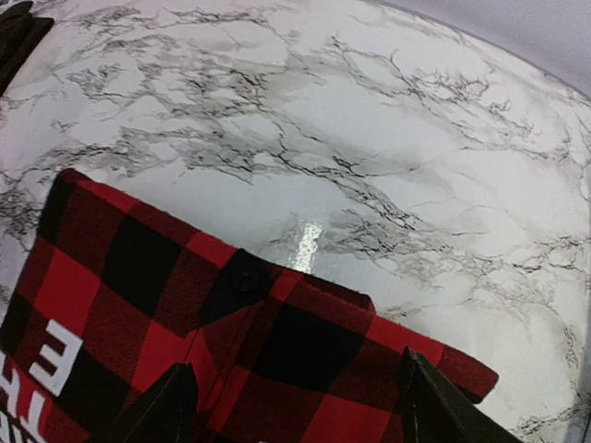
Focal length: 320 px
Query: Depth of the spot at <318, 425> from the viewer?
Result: ~13.3 cm
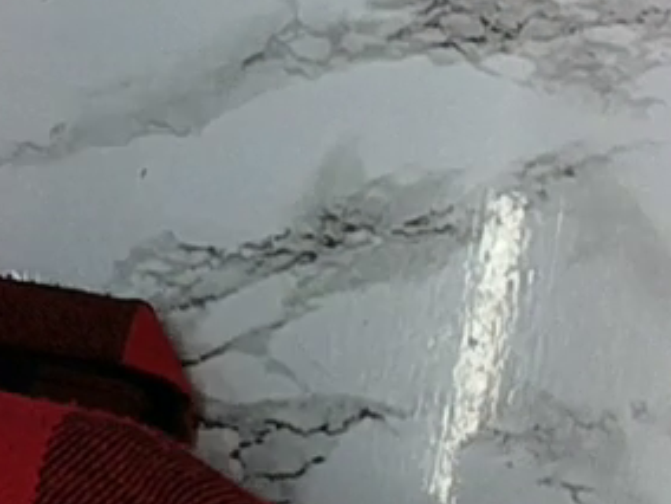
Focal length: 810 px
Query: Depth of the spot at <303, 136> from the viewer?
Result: ~21.3 cm
